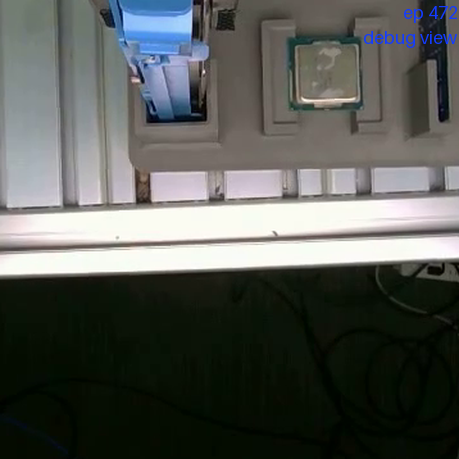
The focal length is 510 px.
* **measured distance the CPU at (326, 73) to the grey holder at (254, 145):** 2.0 inches
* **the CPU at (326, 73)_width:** 1.4 inches
